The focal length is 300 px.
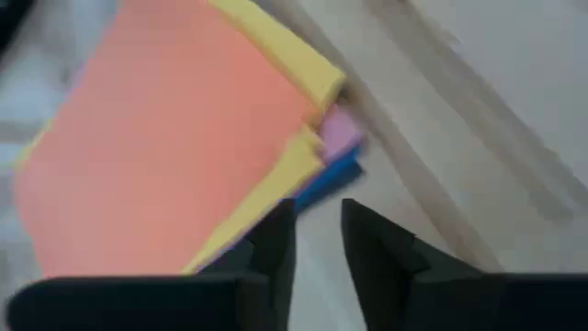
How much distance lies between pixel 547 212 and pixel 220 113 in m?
0.175

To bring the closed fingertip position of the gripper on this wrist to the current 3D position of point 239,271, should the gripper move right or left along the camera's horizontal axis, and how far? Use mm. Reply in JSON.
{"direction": "left", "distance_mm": 21}

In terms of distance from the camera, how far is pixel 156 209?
207 mm

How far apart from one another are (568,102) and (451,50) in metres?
0.056

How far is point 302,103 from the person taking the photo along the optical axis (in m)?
0.158

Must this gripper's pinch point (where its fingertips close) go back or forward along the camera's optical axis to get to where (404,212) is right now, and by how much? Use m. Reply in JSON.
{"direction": "forward", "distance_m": 0.046}

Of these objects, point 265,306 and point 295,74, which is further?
point 295,74

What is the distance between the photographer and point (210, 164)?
0.612 ft

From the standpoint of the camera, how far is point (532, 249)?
128 millimetres

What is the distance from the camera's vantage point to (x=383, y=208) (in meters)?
0.161

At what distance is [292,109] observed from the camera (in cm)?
16.1

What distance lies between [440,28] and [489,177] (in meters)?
0.082

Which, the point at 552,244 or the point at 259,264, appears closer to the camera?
the point at 259,264

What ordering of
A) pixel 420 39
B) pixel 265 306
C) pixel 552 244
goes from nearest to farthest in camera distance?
1. pixel 265 306
2. pixel 552 244
3. pixel 420 39

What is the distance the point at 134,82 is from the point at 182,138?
7.3 cm

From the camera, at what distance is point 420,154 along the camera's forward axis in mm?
155

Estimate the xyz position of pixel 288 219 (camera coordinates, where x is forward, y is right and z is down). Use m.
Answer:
(0.085, -0.001, 0.015)

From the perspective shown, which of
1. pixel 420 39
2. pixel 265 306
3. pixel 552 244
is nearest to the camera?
pixel 265 306

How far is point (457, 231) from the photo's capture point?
0.468 ft

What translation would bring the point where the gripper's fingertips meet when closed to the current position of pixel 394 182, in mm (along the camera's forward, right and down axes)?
(51, 43, -10)

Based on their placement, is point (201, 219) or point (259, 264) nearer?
point (259, 264)

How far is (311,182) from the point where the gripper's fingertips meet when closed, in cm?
4.6

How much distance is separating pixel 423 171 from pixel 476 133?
0.030 meters

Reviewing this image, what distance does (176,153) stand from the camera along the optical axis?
0.202m

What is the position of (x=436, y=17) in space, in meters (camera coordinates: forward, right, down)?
(0.159, 0.077, -0.080)

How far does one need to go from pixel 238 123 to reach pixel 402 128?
94 millimetres

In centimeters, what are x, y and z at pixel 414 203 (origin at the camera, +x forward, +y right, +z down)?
(15.4, 6.2, 1.9)
